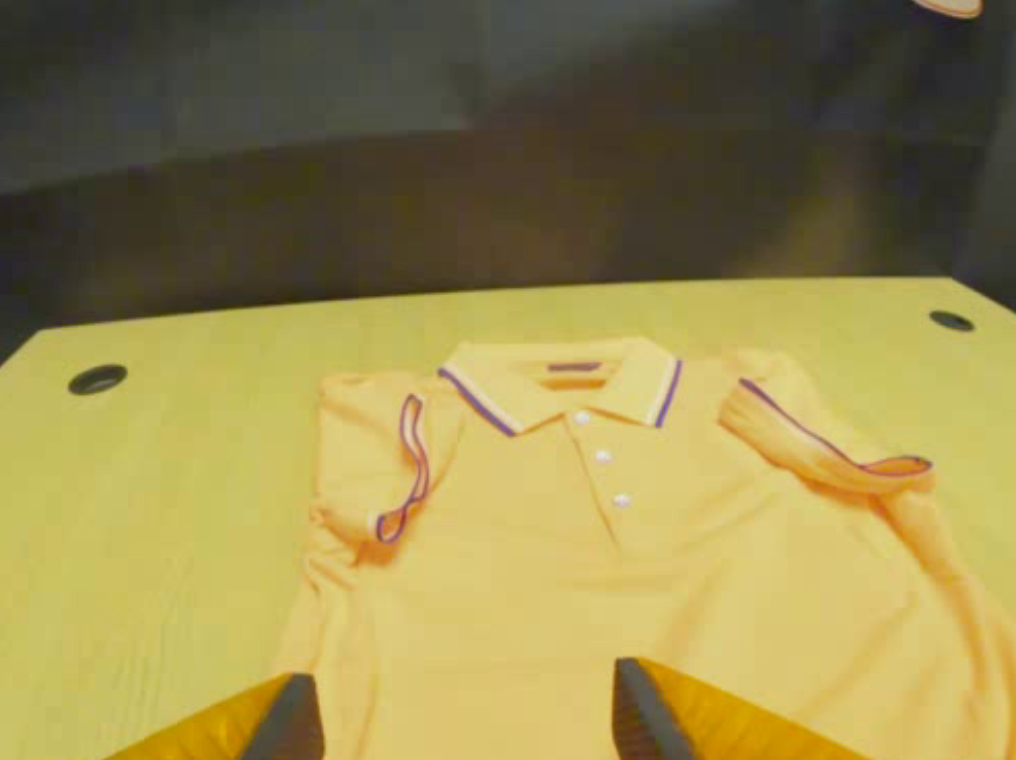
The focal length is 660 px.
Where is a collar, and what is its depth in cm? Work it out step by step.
Pixel: (499, 373)
Edge pixels: (459, 389), (677, 383)
Size in pixels = sqrt((677 - 459)^2 + (389 - 383)^2) = 218 px
Real size ≈ 16.3 cm
Distance from the camera = focal length * real size / size in pixels = 660 * 16.3 / 218 = 49.3 cm
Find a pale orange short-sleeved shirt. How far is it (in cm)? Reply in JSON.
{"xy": [590, 497], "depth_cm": 37.2}
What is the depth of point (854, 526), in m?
0.317
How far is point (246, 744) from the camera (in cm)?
10.3
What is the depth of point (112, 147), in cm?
57.2
